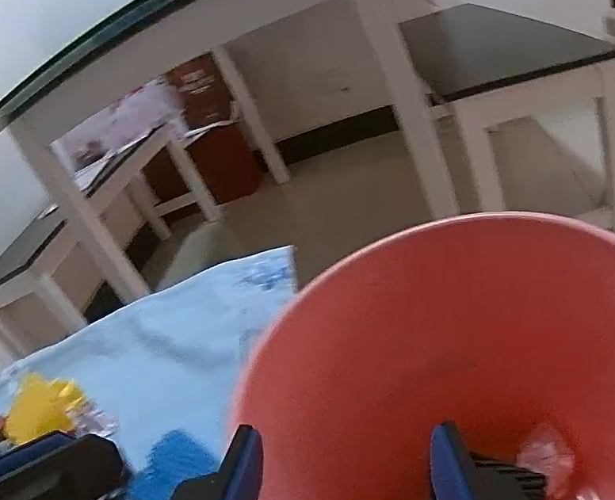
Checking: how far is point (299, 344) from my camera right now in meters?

0.272

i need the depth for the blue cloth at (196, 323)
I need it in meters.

0.356

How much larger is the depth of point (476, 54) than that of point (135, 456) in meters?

0.514

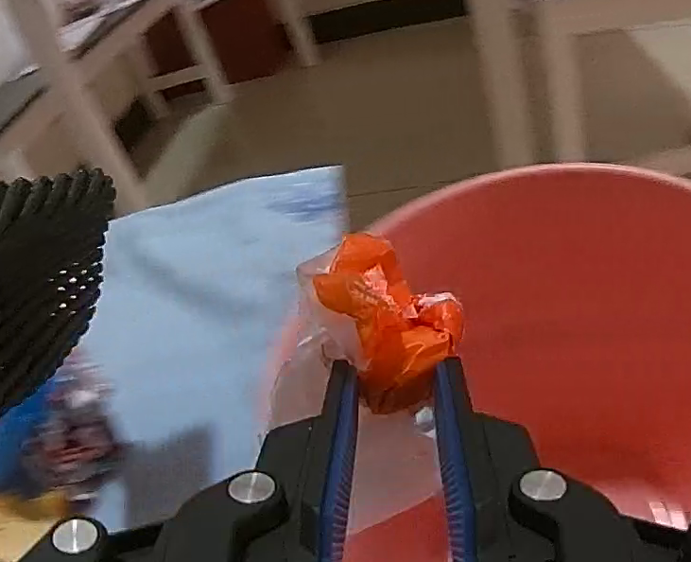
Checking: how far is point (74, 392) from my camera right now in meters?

0.251

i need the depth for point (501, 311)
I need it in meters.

0.310

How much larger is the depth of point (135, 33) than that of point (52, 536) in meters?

1.221

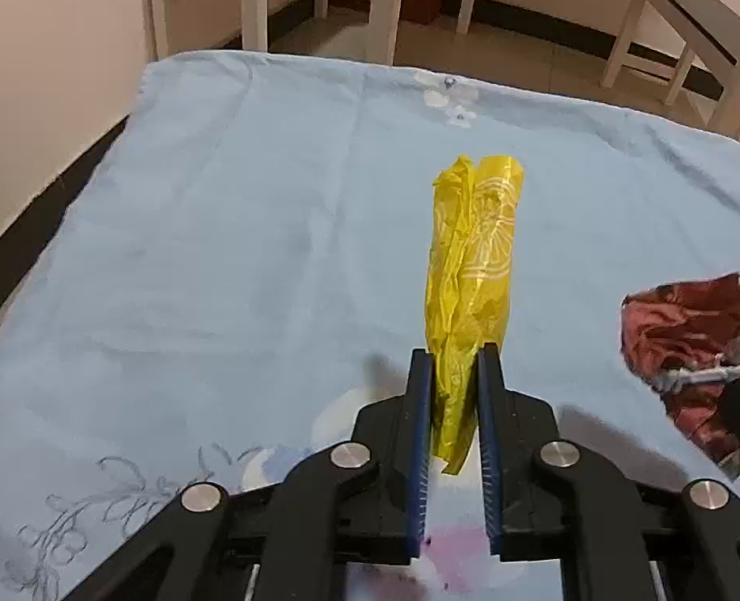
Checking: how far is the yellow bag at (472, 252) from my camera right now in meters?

0.131

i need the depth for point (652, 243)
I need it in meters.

0.264

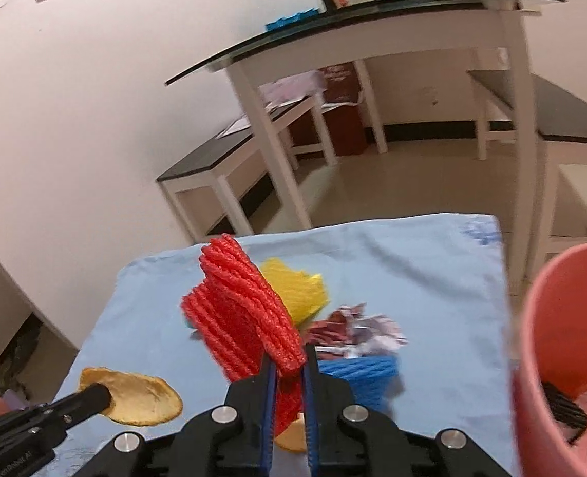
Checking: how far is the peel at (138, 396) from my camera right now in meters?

0.171

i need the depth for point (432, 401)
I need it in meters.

0.182

